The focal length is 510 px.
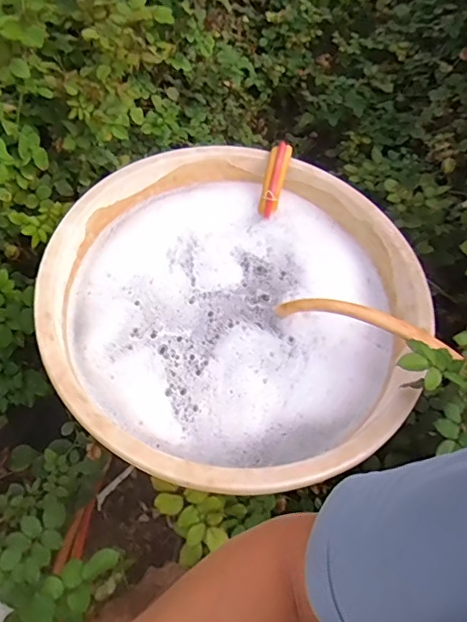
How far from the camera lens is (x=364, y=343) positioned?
1.078 m

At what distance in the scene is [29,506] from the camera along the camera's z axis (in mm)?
1086

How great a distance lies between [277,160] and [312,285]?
1.063 ft

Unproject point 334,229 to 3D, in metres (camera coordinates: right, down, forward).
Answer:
(0.236, -0.195, 1.212)

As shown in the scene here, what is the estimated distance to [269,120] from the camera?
2.274m

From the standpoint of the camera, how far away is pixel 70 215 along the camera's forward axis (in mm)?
1027

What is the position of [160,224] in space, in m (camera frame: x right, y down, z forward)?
(-0.167, -0.201, 1.159)

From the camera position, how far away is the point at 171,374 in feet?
3.247

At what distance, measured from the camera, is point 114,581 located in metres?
1.184

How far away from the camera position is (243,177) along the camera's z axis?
4.124 ft

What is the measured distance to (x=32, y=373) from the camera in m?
1.167

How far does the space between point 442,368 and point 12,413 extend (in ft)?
3.016

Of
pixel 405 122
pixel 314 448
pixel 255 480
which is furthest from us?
pixel 405 122

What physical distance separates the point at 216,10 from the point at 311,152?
31.59 inches

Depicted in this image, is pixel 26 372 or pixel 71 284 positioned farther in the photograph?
pixel 26 372

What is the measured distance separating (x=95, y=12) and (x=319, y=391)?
1.060 metres

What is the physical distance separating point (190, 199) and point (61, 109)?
0.362m

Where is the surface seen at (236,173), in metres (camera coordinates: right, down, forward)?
(0.006, -0.343, 1.249)

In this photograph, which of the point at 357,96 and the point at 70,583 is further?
the point at 357,96

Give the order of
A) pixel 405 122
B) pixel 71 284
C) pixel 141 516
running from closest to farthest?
1. pixel 71 284
2. pixel 141 516
3. pixel 405 122

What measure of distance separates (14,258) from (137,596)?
81.8 cm

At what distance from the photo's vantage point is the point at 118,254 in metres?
1.116

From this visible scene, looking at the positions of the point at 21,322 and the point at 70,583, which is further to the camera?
the point at 21,322
